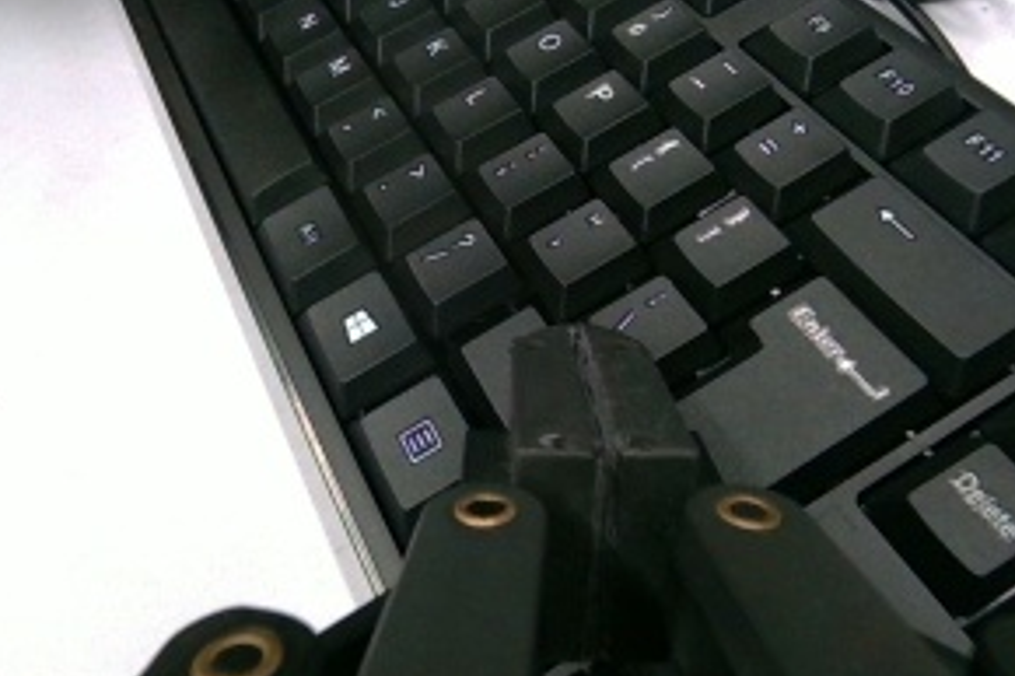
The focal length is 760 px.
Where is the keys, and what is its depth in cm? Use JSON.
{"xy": [579, 120], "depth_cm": 13.9}
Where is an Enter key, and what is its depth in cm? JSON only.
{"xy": [824, 366], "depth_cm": 10.7}
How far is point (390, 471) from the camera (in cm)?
11.4
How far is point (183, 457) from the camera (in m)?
0.14
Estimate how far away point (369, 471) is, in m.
0.12
